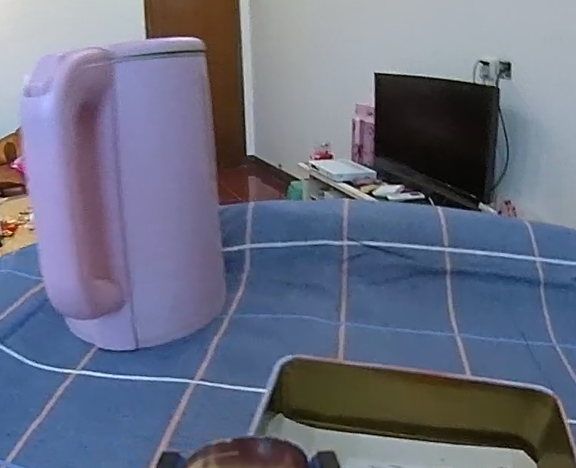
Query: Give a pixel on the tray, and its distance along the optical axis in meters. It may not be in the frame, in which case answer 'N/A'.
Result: (417, 380), 0.22 m
